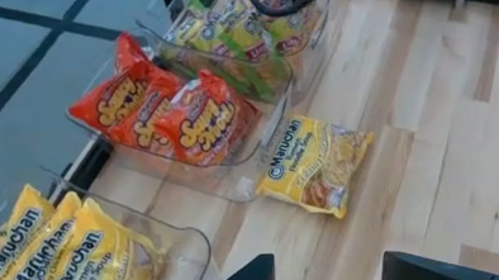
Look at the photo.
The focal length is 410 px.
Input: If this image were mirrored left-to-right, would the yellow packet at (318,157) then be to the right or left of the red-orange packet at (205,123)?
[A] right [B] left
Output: B
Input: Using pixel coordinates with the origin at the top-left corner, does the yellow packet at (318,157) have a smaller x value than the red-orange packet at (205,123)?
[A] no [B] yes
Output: A
